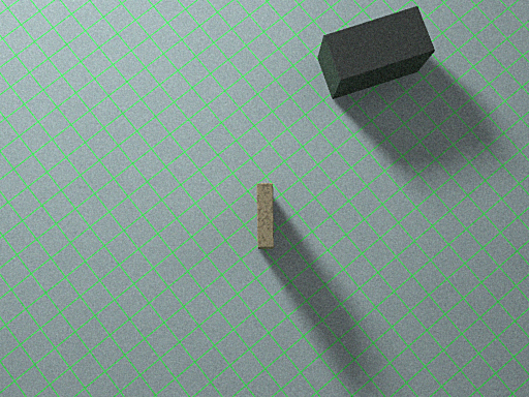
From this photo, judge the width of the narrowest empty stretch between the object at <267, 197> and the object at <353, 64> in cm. about 11.8 cm
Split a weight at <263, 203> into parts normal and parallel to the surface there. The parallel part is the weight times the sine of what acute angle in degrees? about 0 deg
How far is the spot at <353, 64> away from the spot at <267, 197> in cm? about 15.3 cm
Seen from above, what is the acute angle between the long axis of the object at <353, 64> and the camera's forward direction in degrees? about 71 deg
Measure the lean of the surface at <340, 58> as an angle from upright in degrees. about 90 deg
